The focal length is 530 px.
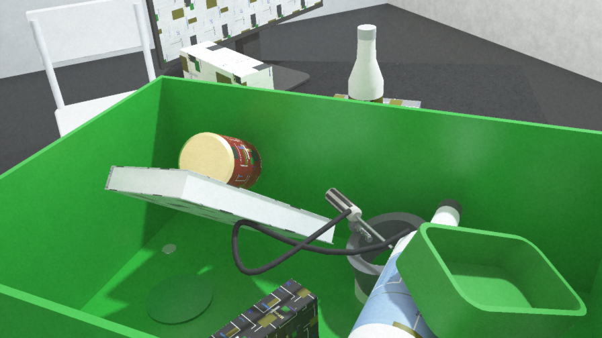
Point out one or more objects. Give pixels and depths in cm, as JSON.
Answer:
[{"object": "tray", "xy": [486, 282], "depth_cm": 49.7}, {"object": "book", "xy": [215, 200], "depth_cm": 49.6}, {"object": "screwdriver", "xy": [345, 203], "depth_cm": 65.3}]

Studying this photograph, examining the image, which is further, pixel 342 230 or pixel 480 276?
pixel 342 230

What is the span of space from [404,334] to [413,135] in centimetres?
28.8

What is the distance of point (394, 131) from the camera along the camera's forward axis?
646 mm

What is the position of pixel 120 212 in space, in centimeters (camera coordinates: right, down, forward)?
(-24.2, 5.9, 71.3)

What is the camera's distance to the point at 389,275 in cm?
48.6

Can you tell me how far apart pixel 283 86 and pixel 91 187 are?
65.1 centimetres

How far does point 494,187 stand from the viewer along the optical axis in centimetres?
63.2

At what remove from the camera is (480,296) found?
1.559ft

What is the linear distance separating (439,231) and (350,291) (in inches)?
9.58

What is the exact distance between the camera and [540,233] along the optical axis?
2.097 feet

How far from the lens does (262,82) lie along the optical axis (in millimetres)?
769

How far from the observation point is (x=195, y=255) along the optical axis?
0.75 meters

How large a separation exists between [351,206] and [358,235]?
4.0 cm

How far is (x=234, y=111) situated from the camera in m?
0.73

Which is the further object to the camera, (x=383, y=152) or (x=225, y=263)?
(x=225, y=263)

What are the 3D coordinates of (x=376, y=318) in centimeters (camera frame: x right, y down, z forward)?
(6.1, 12.1, 43.0)

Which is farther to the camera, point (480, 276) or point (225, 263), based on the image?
point (225, 263)
